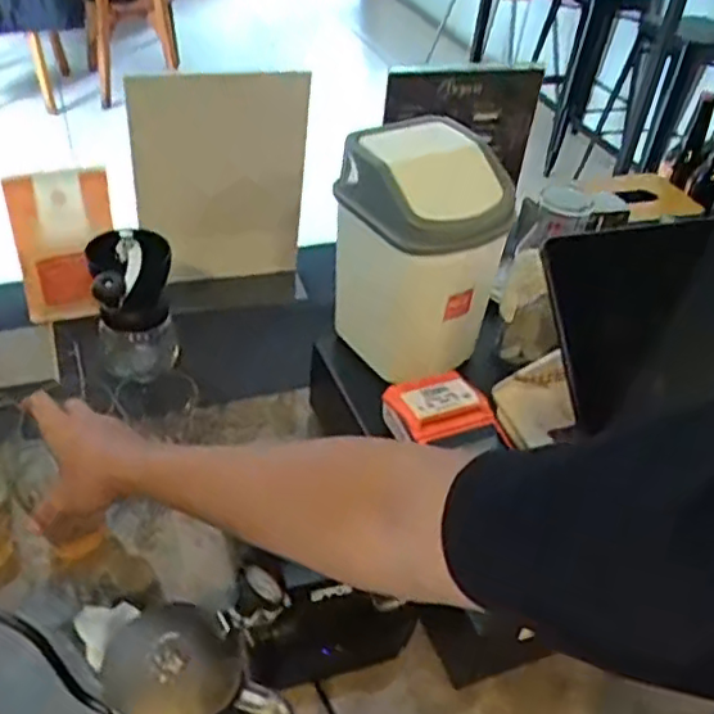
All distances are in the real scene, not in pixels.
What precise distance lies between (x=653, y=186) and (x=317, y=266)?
0.536 metres

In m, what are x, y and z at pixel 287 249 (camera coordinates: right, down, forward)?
(-0.093, -0.143, 1.022)

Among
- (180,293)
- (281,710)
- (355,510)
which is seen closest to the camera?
(355,510)

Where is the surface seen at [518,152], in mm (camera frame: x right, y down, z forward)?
(223, -283, 1058)

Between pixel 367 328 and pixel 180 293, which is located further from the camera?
pixel 180 293

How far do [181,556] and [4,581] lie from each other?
0.159 metres

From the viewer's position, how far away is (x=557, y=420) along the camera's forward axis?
715mm

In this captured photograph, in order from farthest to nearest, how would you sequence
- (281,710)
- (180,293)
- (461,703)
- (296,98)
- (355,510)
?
(180,293)
(296,98)
(461,703)
(281,710)
(355,510)

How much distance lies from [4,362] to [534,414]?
1.820 feet

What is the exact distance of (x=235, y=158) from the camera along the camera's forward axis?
0.804 meters

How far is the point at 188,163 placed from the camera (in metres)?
0.824

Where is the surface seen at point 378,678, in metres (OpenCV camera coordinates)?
(0.018, 0.269, 0.640)

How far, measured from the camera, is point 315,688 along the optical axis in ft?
2.059

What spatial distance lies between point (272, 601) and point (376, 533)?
14.0cm

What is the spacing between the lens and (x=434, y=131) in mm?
713

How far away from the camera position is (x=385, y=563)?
1.315ft

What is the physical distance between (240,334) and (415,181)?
0.306 metres

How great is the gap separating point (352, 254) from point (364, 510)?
13.96 inches

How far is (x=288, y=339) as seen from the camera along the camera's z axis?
95.1 centimetres

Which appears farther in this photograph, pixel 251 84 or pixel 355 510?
pixel 251 84

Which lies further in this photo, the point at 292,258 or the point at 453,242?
the point at 292,258

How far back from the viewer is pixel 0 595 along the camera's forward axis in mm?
704

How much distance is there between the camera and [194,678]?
0.488 metres
